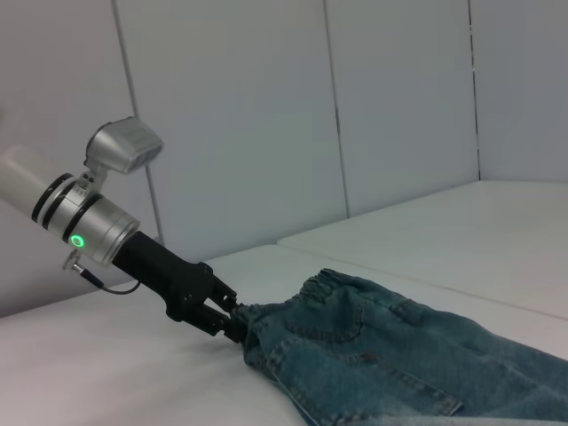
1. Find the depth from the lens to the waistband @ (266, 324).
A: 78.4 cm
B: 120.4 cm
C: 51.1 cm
C: 51.1 cm
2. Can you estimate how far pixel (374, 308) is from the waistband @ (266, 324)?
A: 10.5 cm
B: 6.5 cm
A: 10.5 cm
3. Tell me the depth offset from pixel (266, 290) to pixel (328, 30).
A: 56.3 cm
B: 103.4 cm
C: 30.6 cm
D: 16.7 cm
C: 30.6 cm
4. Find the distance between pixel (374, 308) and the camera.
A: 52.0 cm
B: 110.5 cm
A: 52.0 cm
